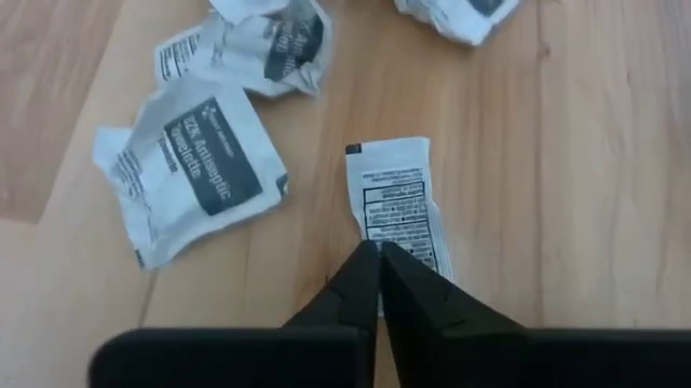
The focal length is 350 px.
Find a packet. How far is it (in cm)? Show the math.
Location: (192, 167)
Opposite edges: (118, 198), (261, 124)
Span in pixels = √((261 − 118)² + (198 − 124)²) = 161 px
Actual span ≈ 5.0 cm
Distance from the camera = focal length × actual span ÷ span in pixels = 350 × 5.0 ÷ 161 = 10.9 cm
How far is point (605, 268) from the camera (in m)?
0.108
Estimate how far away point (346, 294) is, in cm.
7.0
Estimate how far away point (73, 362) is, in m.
0.101
